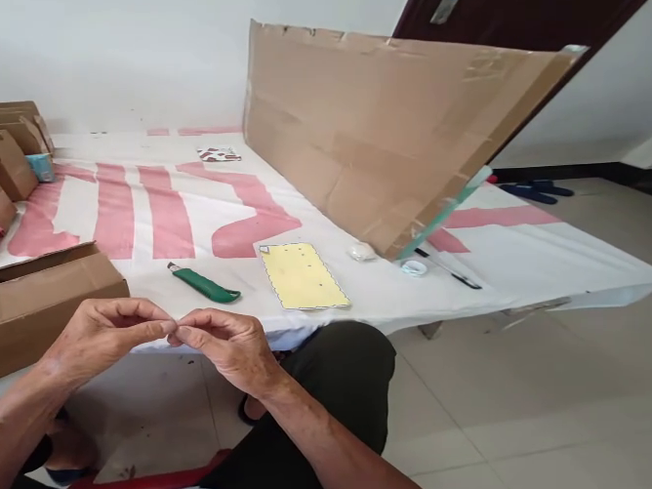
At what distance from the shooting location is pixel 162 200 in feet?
2.263

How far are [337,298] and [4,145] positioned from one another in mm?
811

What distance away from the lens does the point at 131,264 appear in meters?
0.504

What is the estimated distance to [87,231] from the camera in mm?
540

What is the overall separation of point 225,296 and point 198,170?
1.874ft

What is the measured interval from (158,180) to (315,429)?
785 millimetres

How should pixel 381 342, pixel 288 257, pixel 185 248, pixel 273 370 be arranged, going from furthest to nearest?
1. pixel 288 257
2. pixel 185 248
3. pixel 381 342
4. pixel 273 370

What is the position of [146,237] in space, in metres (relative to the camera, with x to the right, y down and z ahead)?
(-0.364, -0.024, 0.578)

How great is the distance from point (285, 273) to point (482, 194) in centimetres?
66.0

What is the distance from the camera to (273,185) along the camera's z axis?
2.827 feet

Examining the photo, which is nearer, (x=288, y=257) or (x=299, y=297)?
(x=299, y=297)

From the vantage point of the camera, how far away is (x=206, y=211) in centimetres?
68.6

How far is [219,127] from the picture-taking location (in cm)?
114.3

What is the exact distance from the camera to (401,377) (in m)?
1.041

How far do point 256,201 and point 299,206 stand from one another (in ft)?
0.348

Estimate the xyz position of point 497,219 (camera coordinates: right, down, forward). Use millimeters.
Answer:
(368, -77, 935)

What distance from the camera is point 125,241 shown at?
0.547 metres

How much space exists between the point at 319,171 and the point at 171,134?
2.365 ft

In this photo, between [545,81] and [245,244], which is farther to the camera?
[245,244]

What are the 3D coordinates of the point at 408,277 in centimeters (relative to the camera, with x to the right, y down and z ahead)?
(13.9, 8.2, 67.7)

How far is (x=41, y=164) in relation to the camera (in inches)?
23.74

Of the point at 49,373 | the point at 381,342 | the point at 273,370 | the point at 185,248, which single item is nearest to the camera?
the point at 49,373

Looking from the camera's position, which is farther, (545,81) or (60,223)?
(60,223)
